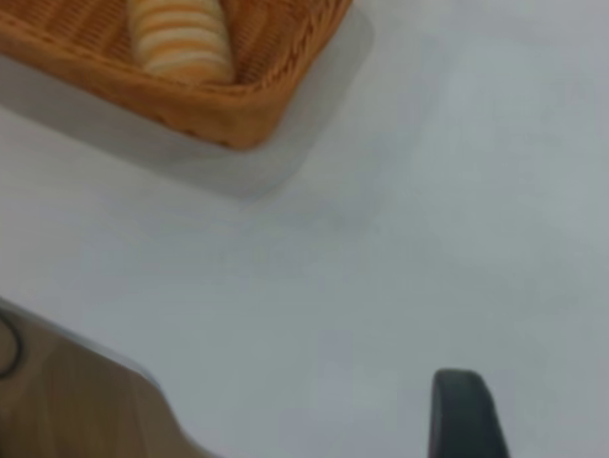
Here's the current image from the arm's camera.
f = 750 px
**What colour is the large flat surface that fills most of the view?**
It is a pale greyish white.

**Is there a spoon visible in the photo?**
No, there isn't.

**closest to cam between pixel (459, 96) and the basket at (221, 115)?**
The basket at (221, 115).

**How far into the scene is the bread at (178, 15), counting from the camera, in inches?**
19.8 inches.

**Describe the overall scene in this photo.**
A woven basket holding a striped, loaf-shaped piece of bread sits at the upper left of a plain, pale surface. A dark gripper finger pokes in at the bottom right, and a brownish area lies beyond the surface's edge at the lower left. Most of the surface is empty.

